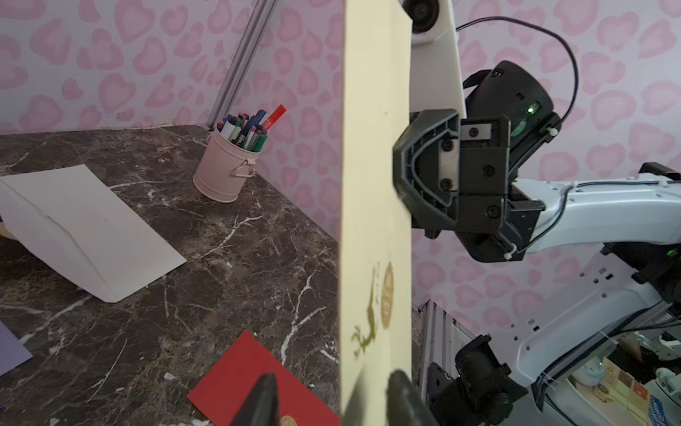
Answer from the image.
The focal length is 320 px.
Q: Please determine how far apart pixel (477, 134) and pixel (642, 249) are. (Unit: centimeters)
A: 34.1 centimeters
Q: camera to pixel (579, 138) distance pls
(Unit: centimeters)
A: 66.7 centimeters
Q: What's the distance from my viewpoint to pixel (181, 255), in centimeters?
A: 46.9 centimeters
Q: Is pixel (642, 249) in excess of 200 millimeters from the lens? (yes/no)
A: yes
